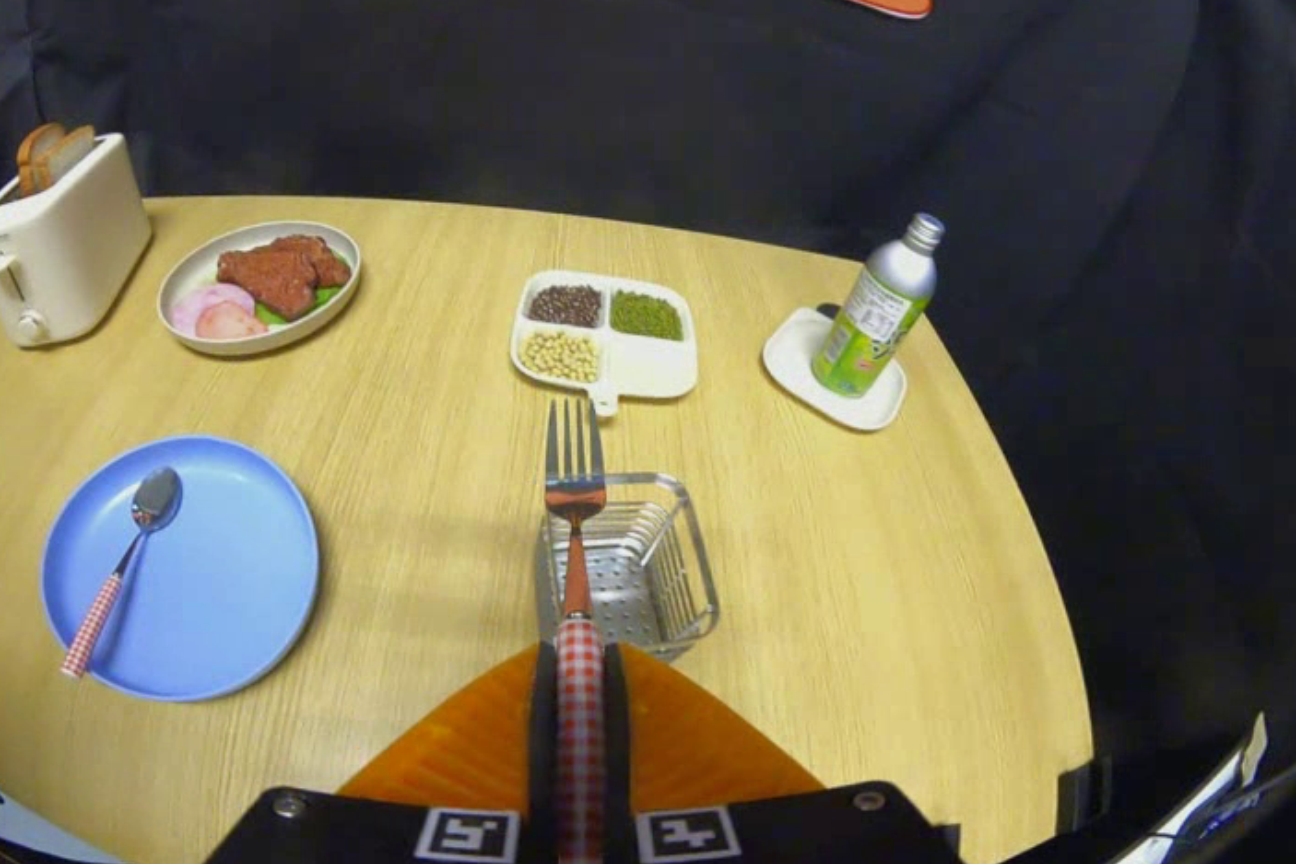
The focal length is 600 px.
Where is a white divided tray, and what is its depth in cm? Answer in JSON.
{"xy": [644, 365], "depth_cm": 49.1}
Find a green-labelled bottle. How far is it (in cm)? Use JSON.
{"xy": [889, 295], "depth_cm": 42.3}
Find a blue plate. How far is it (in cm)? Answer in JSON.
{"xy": [209, 618], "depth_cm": 29.6}
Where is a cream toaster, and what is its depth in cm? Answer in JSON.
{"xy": [87, 255], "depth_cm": 41.1}
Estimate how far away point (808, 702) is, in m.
0.31
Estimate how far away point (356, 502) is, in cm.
38.1
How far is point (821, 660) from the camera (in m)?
0.33
